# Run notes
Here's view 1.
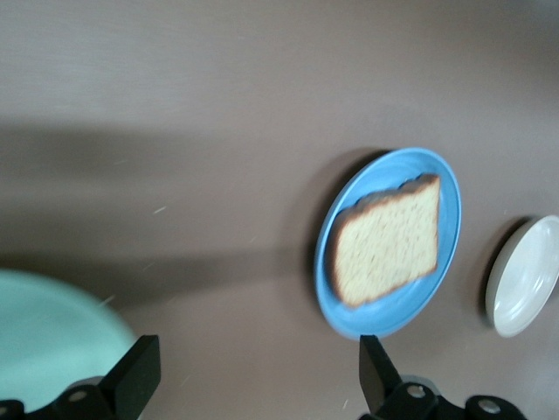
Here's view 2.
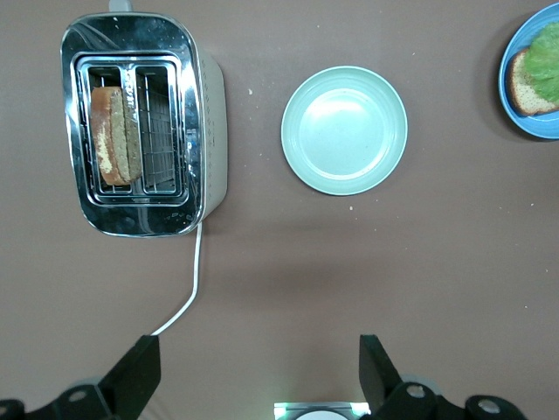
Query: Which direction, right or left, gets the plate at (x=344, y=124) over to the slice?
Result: left
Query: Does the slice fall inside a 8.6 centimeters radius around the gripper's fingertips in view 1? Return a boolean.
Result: false
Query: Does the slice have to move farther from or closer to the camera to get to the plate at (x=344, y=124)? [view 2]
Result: farther
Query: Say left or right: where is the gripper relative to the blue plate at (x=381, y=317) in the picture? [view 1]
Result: left
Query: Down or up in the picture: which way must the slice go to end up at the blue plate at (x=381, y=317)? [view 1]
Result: down
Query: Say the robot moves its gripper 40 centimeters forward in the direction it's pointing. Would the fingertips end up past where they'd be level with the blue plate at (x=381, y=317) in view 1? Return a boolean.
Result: true
